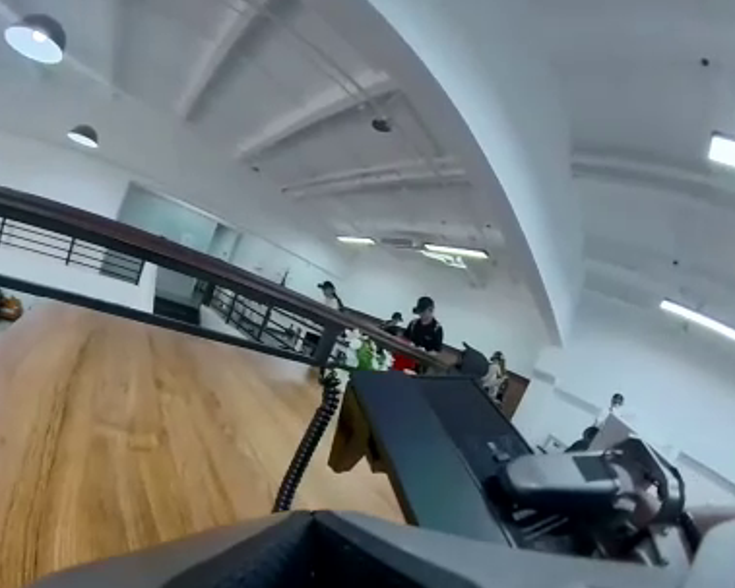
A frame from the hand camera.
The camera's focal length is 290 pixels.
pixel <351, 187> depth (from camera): 567 cm
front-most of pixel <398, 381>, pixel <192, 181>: Pixel <398, 381>
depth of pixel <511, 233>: 242 cm
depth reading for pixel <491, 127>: 171 cm
